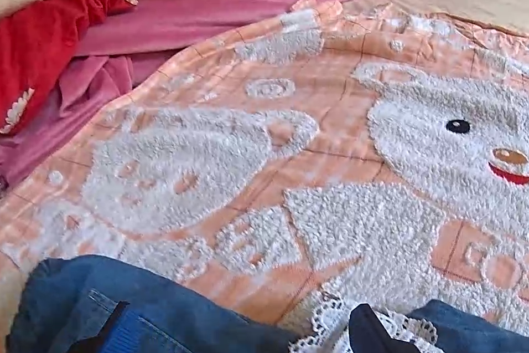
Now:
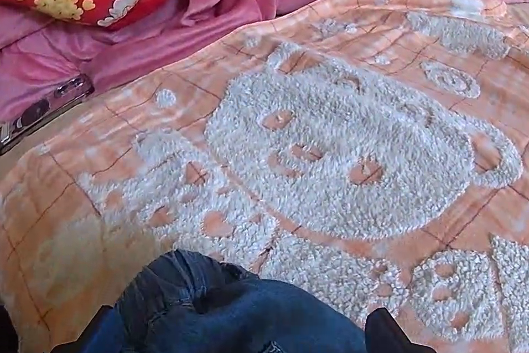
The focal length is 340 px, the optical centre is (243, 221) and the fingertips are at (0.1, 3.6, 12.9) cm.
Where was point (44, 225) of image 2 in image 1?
out of view
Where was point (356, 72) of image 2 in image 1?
[180, 114]
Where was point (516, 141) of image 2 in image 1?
[315, 113]
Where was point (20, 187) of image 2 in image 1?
out of view
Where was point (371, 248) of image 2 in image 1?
[186, 232]
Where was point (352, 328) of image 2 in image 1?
[151, 276]
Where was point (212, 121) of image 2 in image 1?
[85, 184]
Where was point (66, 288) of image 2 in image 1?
[4, 322]
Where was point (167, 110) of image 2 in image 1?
[57, 186]
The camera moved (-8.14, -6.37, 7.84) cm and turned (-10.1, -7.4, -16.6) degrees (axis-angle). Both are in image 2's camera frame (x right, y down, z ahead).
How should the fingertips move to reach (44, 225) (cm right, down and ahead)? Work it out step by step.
Same point in image 1: out of view, so can't triangulate
Estimated depth ≈ 23.9 cm
Right of the camera ≈ -15.9 cm
Down from the camera ≈ 0.4 cm
From the fingertips = (right, down, depth) - fingertips = (-15.9, 0.4, 23.9) - (0.1, 3.6, 12.9) = (-16.0, -3.2, 11.0) cm
Between the fingers? no
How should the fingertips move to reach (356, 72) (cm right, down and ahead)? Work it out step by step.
Same point in image 1: (180, 114)
Lens distortion: too large to triangulate
Estimated depth ≈ 27.7 cm
Right of the camera ≈ 10.3 cm
Down from the camera ≈ -13.6 cm
From the fingertips = (right, down, depth) - fingertips = (10.3, -13.6, 27.7) - (0.1, 3.6, 12.9) = (10.2, -17.2, 14.8) cm
Between the fingers? no
